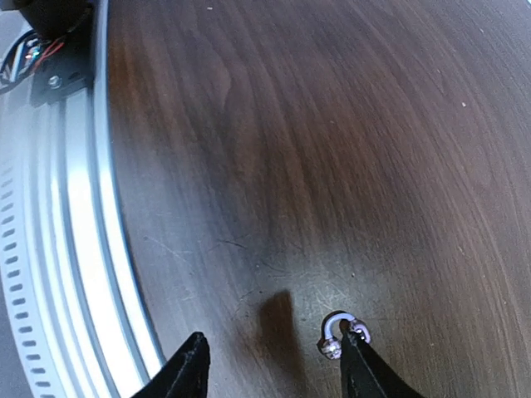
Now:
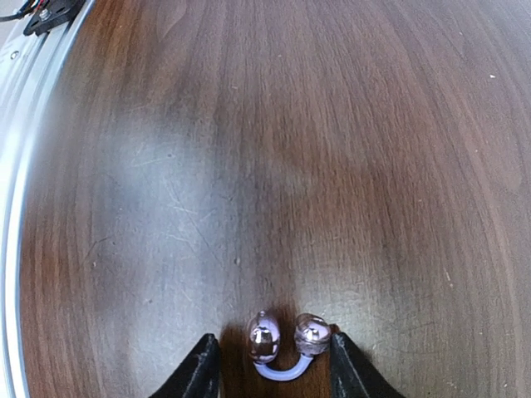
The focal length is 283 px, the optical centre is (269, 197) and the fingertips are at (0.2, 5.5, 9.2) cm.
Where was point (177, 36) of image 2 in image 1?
[236, 106]
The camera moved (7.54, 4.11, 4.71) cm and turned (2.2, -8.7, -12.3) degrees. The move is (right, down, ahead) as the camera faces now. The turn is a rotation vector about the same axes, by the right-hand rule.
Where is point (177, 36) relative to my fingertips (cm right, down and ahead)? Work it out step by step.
Same point in image 1: (236, 106)
Lens distortion: too large to triangulate
Estimated depth ≈ 14.6 cm
Right of the camera ≈ -5.6 cm
Down from the camera ≈ -9.8 cm
From the fingertips = (right, down, depth) - fingertips = (-5.6, -9.8, 14.6) - (0.2, 5.5, 9.2) = (-5.8, -15.3, 5.4) cm
Between the fingers? no
